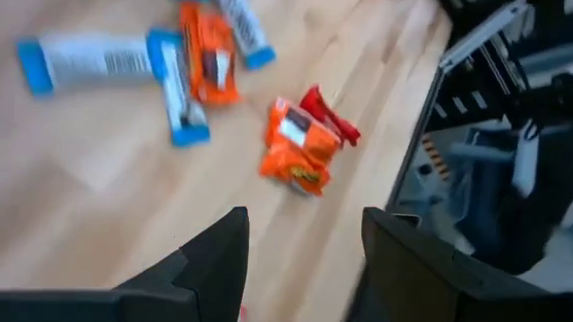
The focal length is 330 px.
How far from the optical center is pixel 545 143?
3.812 ft

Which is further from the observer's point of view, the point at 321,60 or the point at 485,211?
the point at 485,211

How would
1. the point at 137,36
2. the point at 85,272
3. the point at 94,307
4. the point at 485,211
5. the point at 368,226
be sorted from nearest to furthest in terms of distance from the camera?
the point at 94,307 < the point at 368,226 < the point at 85,272 < the point at 137,36 < the point at 485,211

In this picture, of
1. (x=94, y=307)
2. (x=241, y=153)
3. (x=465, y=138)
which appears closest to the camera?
(x=94, y=307)

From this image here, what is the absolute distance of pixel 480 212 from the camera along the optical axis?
1211 mm

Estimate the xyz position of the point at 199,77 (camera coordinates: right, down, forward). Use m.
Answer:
(-0.073, -0.069, 0.274)

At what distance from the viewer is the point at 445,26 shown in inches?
23.07

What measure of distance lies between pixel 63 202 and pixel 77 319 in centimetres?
22.6

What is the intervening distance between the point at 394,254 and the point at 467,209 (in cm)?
133.1

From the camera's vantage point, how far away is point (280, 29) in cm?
35.5

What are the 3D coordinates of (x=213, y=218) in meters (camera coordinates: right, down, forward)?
(-0.063, 0.050, 0.285)

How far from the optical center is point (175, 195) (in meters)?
0.27

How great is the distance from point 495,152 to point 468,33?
2.525ft

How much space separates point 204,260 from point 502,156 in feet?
4.41

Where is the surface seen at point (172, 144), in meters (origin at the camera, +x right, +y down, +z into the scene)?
(-0.094, -0.013, 0.270)

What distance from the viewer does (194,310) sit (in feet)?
0.19

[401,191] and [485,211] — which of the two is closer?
[401,191]

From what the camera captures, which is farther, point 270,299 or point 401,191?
point 401,191

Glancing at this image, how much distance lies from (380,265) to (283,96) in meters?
0.27

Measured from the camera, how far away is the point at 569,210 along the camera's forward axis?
1.35m

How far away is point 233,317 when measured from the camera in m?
0.08

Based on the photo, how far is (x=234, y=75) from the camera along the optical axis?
0.31m

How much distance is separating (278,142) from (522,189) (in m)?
1.05
